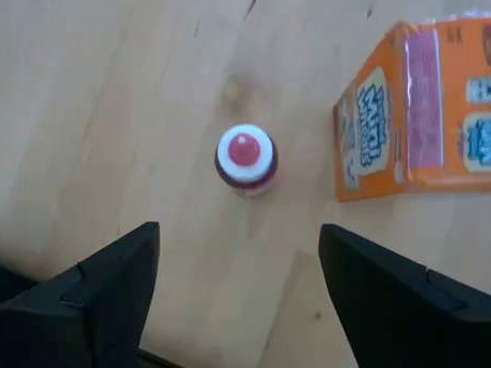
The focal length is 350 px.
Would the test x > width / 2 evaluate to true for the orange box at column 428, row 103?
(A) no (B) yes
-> B
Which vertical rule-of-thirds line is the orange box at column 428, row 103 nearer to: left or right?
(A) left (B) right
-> B
